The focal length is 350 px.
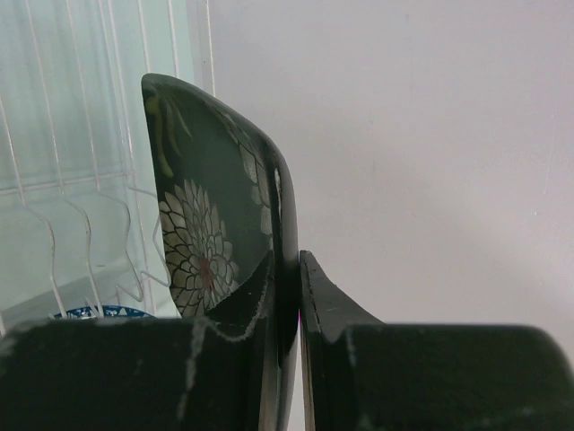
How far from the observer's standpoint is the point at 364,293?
397 mm

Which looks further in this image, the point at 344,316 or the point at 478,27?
the point at 478,27

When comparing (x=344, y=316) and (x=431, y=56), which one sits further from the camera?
(x=431, y=56)

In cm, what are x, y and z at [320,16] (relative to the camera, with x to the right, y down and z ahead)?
(2.5, -19.3, 34.0)

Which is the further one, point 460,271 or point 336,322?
point 460,271

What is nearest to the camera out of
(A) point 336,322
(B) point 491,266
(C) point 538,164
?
(A) point 336,322

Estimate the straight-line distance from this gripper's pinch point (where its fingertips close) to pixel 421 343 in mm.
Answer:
118

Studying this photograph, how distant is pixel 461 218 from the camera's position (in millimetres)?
335

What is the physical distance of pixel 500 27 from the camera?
0.936 ft

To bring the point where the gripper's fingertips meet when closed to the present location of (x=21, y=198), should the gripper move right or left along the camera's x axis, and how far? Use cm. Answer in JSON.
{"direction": "left", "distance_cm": 21.3}

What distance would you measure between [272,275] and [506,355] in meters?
0.090

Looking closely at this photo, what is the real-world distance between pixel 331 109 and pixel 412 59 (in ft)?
0.285

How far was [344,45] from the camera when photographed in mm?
338

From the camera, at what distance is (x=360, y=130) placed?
0.353 meters

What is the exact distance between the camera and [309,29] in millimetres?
347

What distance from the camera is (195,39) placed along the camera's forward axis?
40.2 centimetres

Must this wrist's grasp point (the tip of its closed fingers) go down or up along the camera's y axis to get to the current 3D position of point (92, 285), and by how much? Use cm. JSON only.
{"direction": "down", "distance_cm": 5.1}

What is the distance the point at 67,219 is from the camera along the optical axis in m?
0.302

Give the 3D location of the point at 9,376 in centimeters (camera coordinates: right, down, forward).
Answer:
(-2.5, 1.4, 3.0)

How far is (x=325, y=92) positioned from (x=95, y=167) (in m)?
0.234

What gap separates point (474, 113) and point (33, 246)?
1.280ft

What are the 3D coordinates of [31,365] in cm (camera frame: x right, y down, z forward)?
(-2.4, 1.4, 3.1)

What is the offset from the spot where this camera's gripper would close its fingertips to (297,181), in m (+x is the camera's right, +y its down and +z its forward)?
(0.004, -0.054, 0.246)

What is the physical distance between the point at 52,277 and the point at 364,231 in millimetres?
297

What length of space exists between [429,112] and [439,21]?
76 mm

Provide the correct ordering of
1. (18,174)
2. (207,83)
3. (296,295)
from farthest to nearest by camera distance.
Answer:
(207,83), (18,174), (296,295)

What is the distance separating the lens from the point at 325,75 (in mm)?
353
